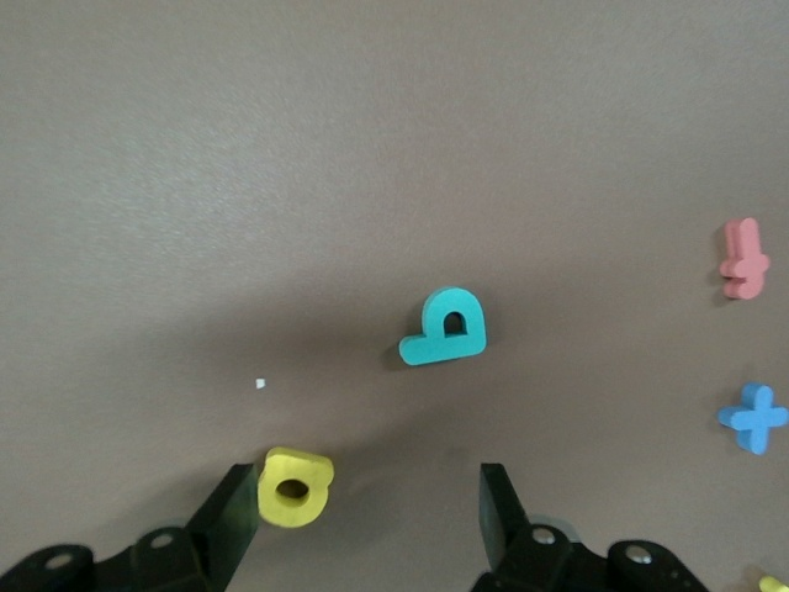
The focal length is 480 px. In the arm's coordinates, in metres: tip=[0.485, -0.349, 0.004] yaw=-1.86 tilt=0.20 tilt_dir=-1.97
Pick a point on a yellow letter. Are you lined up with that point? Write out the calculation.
Yellow letter: pixel (294, 486)
Spot straight below the gripper: (363, 465)
Gap right in the image ~ -0.025 m
Gap up in the image ~ -0.005 m
Image right, in the arm's axes = (cos(yaw), sin(yaw)) = (cos(-1.86), sin(-1.86)) = (-0.285, -0.958)
Image up, in the arm's axes = (-sin(yaw), cos(yaw)) = (0.958, -0.285)
Move = gap right * image right + gap up * image up = -0.025 * (-0.285, -0.958) + (-0.005) * (0.958, -0.285) = (0.002, 0.025) m
New position = tip + move = (0.485, -0.349) + (0.002, 0.025) = (0.487, -0.324) m
Distance to move = sqrt(0.002**2 + 0.025**2) = 0.025 m
Lined up (within 0.02 m)? 0.025 >= 0.02, so no
